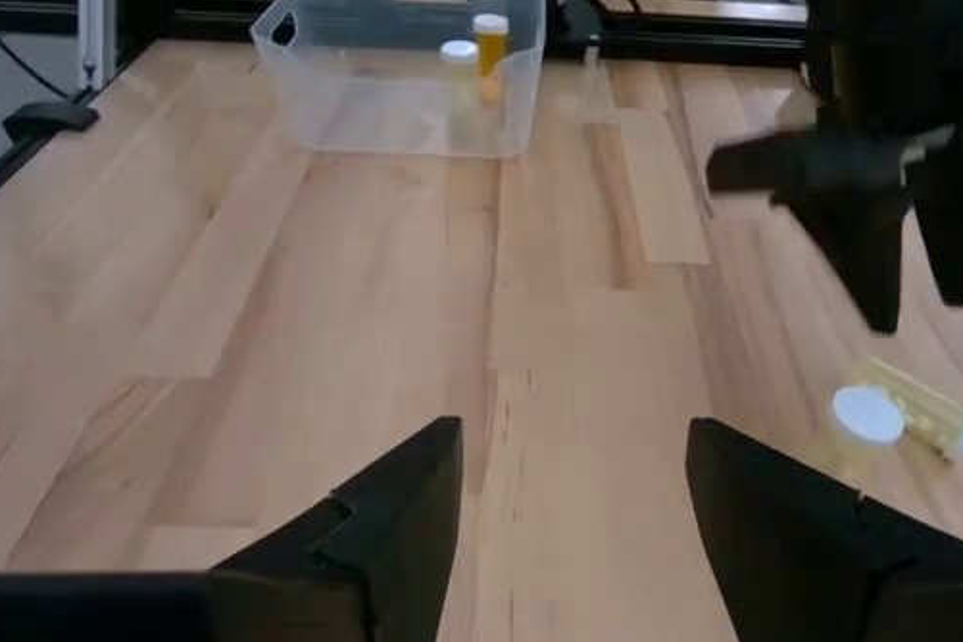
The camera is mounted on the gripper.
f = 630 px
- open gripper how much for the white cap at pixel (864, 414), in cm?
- about 2.7 centimetres
